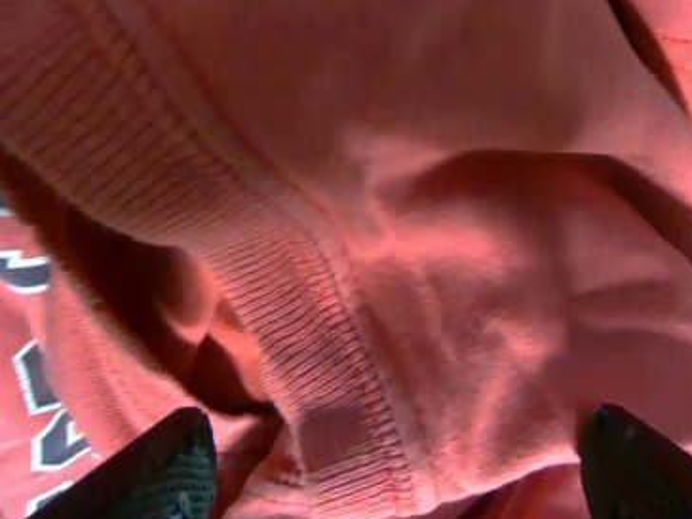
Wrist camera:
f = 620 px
For the fingertips to meet the red fabric @ 350,132, what sideways, vertical and forward/back shift is required? (in inches)
Answer:
0.2 to the left; 1.9 up; 0.0 forward
